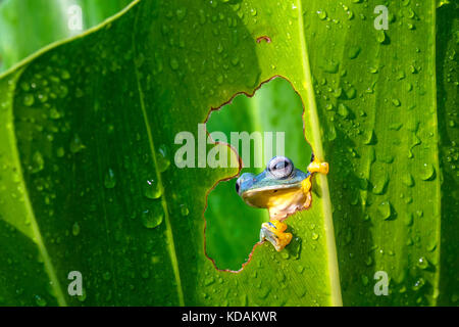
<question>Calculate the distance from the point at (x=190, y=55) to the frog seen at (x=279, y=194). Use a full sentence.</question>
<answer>As the crow flies, the point at (x=190, y=55) to the frog seen at (x=279, y=194) is 0.052 m.</answer>
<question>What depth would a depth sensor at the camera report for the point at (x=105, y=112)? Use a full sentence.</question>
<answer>The camera sees the point at (x=105, y=112) at a depth of 0.198 m.</answer>
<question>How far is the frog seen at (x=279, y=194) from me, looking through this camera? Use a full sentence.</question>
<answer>The depth of the frog seen at (x=279, y=194) is 0.224 m.</answer>
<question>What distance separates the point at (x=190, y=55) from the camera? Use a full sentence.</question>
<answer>Seen from the camera, the point at (x=190, y=55) lies at a depth of 0.209 m.</answer>
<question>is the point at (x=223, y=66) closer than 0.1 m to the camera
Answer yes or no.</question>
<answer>no</answer>
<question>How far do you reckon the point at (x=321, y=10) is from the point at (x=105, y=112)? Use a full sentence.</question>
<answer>The actual distance between the point at (x=321, y=10) and the point at (x=105, y=112) is close to 0.074 m.</answer>
